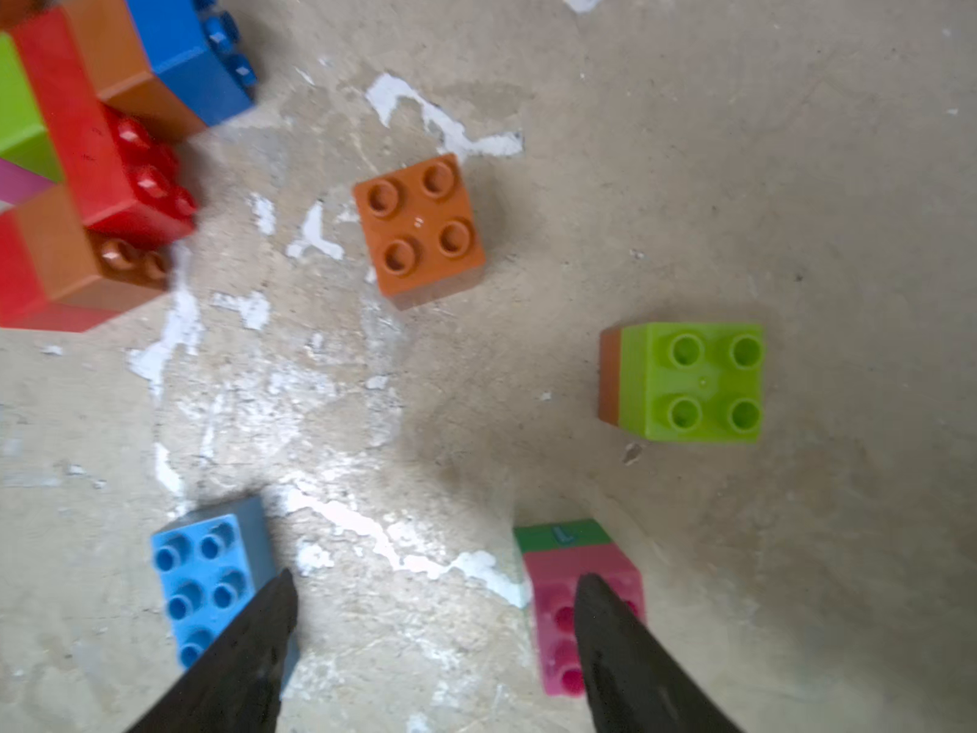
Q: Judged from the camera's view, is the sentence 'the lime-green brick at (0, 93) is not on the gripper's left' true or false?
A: false
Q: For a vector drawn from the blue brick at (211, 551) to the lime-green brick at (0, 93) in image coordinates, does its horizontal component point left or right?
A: left
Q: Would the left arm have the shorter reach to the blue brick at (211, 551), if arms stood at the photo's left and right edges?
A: yes
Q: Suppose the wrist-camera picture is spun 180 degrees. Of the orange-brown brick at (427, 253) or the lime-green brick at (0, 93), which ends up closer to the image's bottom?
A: the lime-green brick
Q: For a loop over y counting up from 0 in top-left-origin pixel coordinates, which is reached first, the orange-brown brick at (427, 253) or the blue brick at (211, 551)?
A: the orange-brown brick
